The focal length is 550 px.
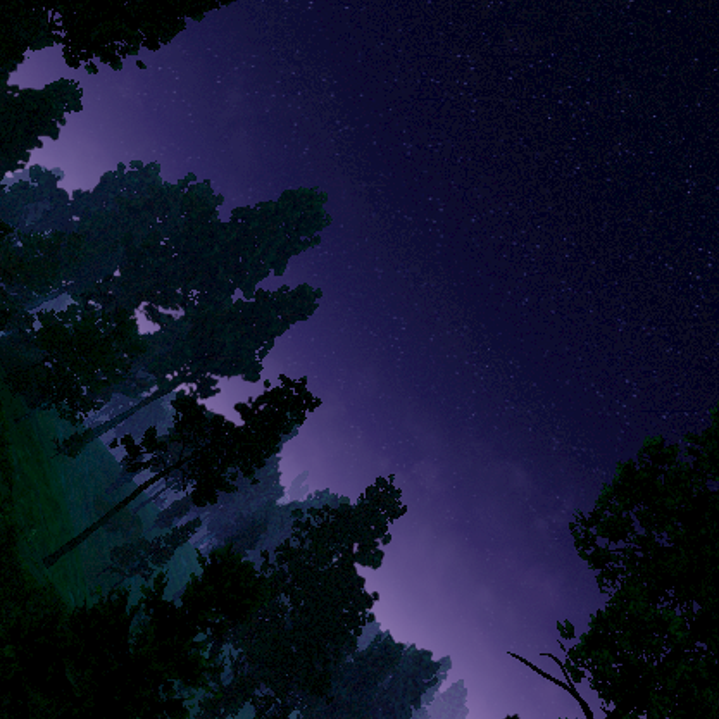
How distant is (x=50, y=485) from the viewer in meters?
54.1

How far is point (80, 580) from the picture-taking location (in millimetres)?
57215

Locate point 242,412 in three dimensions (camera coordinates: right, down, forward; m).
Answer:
(-10.13, 4.79, 48.31)

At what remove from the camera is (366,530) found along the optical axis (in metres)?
73.8

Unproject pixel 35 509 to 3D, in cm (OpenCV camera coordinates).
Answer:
(-2577, 1209, 4440)

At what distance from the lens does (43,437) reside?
75569 mm

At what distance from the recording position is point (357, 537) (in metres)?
74.2

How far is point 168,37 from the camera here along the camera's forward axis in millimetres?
41528

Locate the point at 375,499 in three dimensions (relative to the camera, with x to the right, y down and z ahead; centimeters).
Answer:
(235, 2040, 7871)

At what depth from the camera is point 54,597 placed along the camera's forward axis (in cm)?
3052

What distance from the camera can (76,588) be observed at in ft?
177

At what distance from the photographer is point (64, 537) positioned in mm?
53456
